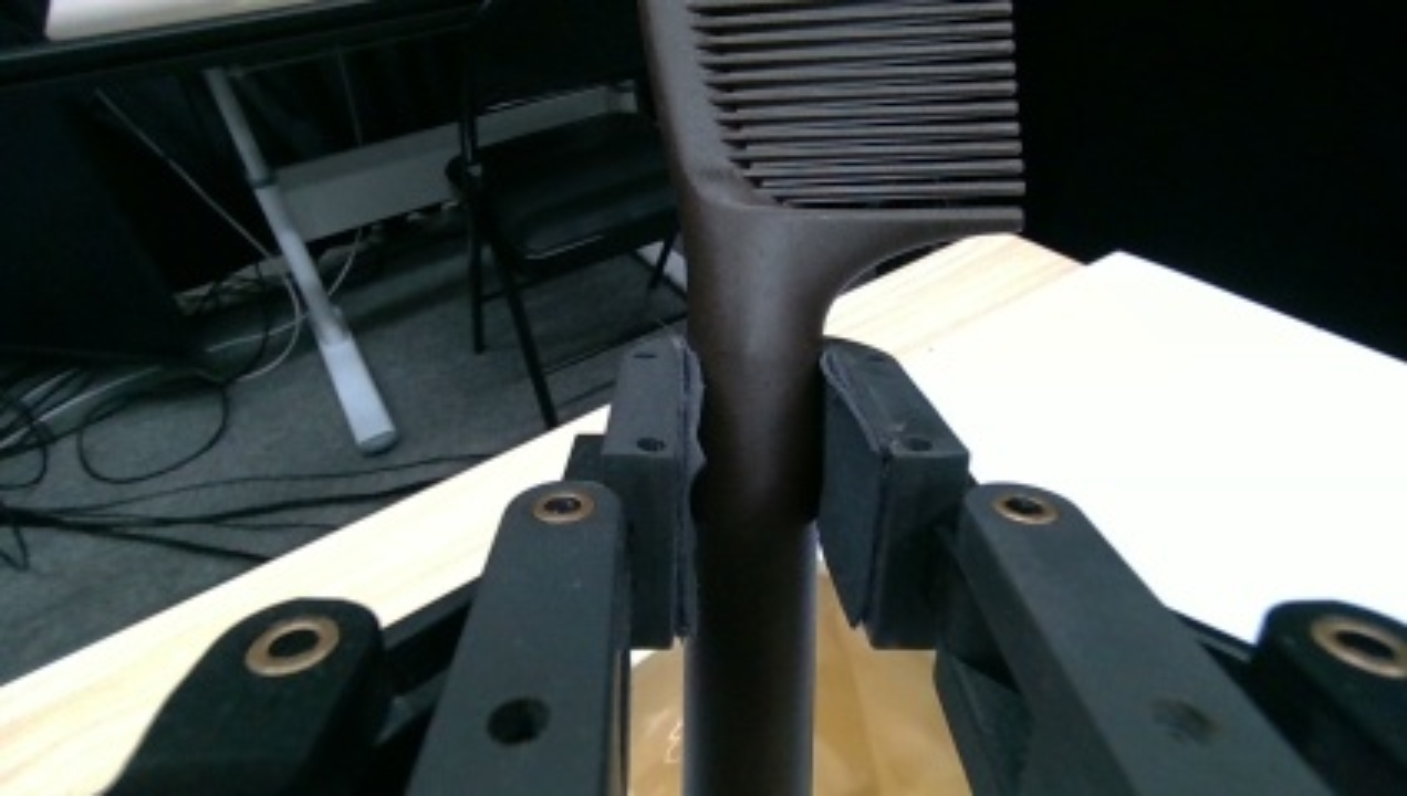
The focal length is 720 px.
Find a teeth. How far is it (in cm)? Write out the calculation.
Pixel: (861, 91)
Edges: (711, 102), (1013, 102)
Size in pixels = 1013 - 711 = 302 px
True size ≈ 4.1 cm
Depth = focal length * true size / size in pixels = 720 * 4.1 / 302 = 9.8 cm
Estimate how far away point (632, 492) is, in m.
0.078
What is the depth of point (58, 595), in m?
1.125
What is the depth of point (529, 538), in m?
0.068
